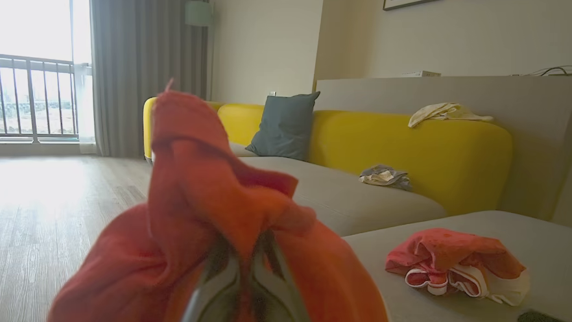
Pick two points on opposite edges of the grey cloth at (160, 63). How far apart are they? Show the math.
Actual span ≈ 122.1 cm
Edges: (93, 63), (206, 63)
Span in the image = 206 − 93 = 113 px
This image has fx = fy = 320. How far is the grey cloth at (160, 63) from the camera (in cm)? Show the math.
Distance from the camera = focal length × actual span / span in the image = 320 × 122.1 / 113 = 345.8 cm
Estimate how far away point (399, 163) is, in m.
1.432
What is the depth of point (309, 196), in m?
1.155
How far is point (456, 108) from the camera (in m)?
1.392
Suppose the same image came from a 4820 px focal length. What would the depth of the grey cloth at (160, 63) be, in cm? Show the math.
Distance from the camera = focal length × actual span / span in the image = 4820 × 122.1 / 113 = 5208.2 cm
